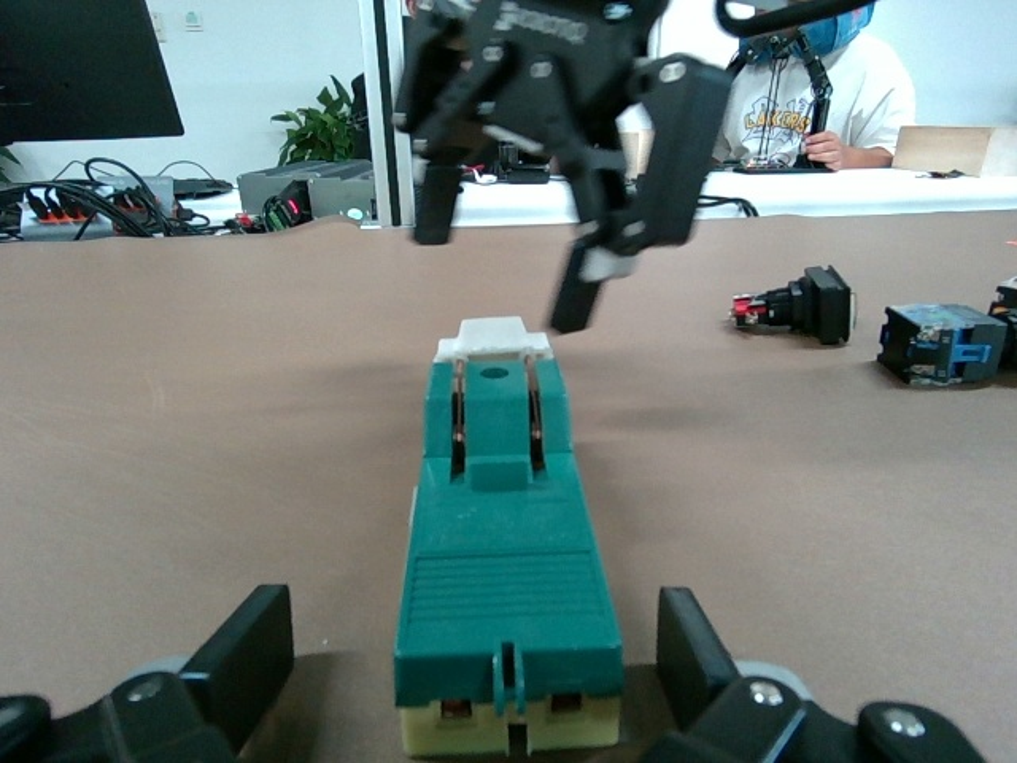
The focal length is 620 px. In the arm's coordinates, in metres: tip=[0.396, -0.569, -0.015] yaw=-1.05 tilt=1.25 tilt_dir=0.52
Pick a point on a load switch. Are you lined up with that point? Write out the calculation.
Load switch: at (506, 539)
Going straight down, the gripper lands at: (474, 621)
Offset right in the image ≈ 0.010 m
Offset up in the image ≈ -0.009 m, after correcting for the viewing angle (in raw pixels, the point is above the landing spot)
Image right, in the arm's axes = (cos(yaw), sin(yaw)) = (cos(-1.05), sin(-1.05)) = (0.498, -0.867)
Image up, in the arm's axes = (-sin(yaw), cos(yaw)) = (0.867, 0.498)
Move = offset right * image right + offset up * image up = 0.010 * (0.498, -0.867) + (-0.009) * (0.867, 0.498) = (-0.003, -0.013) m
Target = tip + move = (0.396, -0.569) + (-0.003, -0.013) = (0.393, -0.582) m
Length of the move = sqrt((-0.003)^2 + (-0.013)^2) = 0.013 m
Lined up (within 0.02 m)? 0.013 < 0.02, so yes
